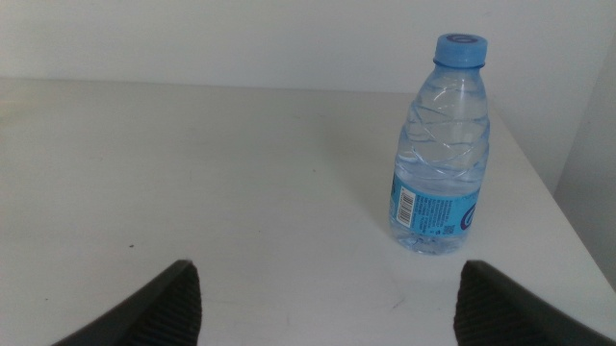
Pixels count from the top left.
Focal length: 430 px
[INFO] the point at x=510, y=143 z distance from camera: 0.52 m
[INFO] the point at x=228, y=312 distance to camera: 0.30 m
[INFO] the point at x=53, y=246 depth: 0.35 m
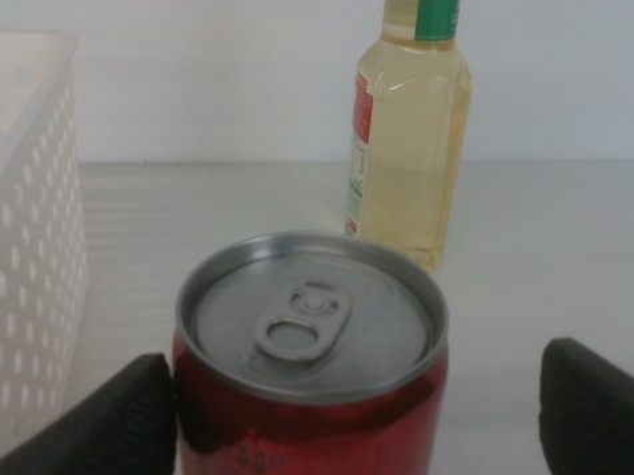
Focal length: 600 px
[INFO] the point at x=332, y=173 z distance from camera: 0.53 m
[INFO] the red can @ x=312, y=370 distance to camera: 0.11 m
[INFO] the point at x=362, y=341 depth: 0.11 m
